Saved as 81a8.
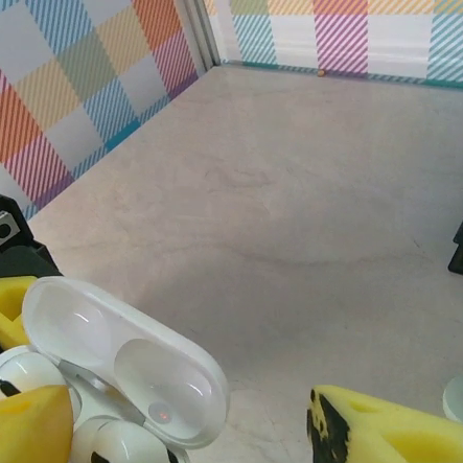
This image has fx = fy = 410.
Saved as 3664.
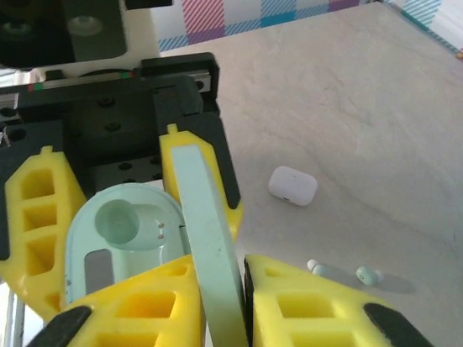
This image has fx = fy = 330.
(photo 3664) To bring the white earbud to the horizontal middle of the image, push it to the left.
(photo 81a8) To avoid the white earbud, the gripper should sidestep right.
